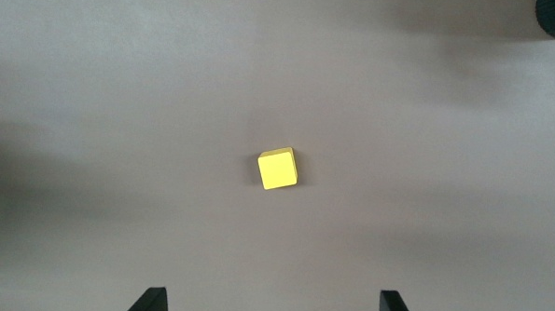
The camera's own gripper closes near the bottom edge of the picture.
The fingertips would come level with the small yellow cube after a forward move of 36.6 cm.
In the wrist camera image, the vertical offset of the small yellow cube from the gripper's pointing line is 2.3 cm up.
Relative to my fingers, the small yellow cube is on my left.
